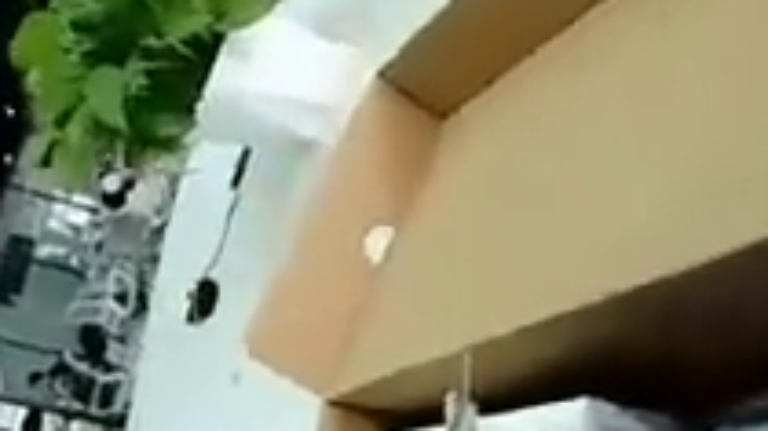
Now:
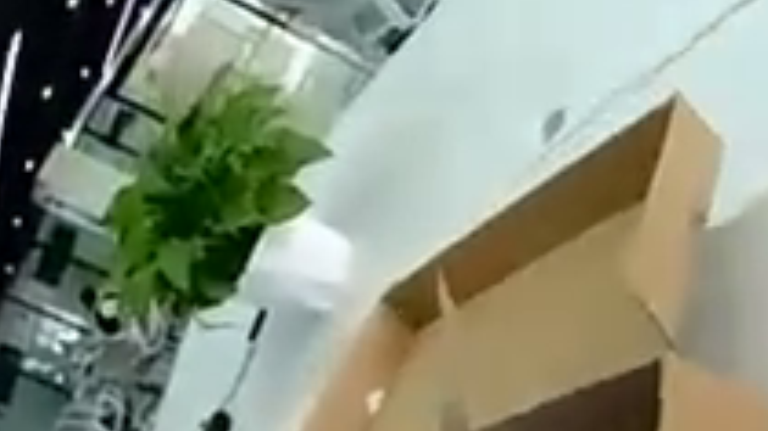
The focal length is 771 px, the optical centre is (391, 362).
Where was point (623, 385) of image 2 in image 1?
out of view
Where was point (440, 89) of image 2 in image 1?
out of view
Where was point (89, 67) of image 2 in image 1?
out of view
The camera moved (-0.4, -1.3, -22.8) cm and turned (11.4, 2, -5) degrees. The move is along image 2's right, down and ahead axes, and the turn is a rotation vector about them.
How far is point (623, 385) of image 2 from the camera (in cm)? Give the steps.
Match in image 1: out of view, so can't triangulate
Depth ≈ 32.4 cm
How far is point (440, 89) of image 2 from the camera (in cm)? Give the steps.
Match in image 1: out of view, so can't triangulate
Depth ≈ 101.9 cm
